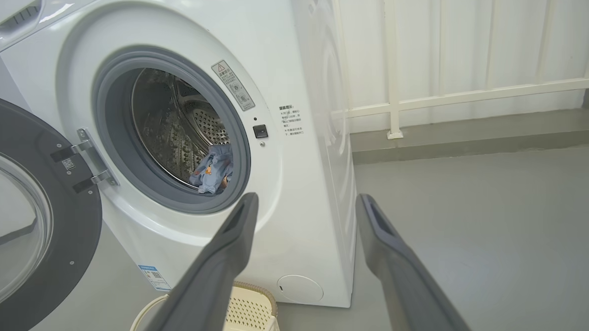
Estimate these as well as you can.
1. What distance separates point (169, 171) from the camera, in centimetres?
Looks like 60.7 cm.
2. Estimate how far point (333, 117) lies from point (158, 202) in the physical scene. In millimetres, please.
I'd say 426 mm.
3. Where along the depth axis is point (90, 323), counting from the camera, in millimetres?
682 mm from the camera.
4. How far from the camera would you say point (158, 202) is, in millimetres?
Around 545 mm.
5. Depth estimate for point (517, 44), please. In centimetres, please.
Estimated at 88.2 cm.
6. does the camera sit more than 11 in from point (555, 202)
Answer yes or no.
Yes
